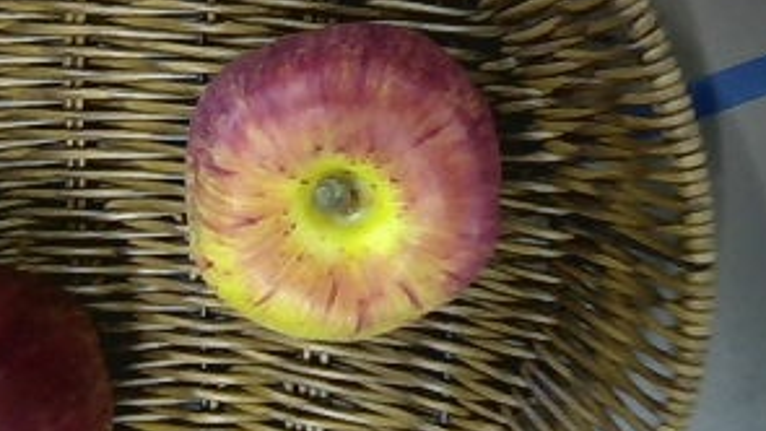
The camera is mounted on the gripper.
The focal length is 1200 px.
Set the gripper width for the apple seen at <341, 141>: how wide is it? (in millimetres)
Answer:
about 63 millimeters
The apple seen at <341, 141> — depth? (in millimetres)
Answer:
about 236 millimeters
